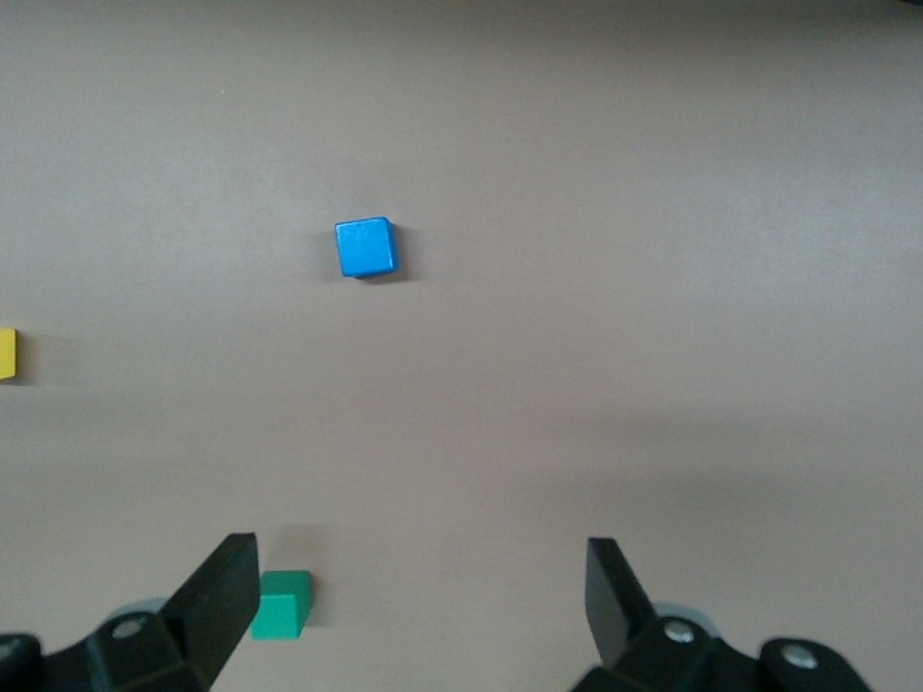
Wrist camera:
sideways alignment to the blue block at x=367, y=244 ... left: 77 mm
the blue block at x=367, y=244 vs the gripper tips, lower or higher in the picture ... higher
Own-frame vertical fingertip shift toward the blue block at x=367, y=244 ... up
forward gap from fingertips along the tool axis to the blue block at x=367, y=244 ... 374 mm
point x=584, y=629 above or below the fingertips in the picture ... below
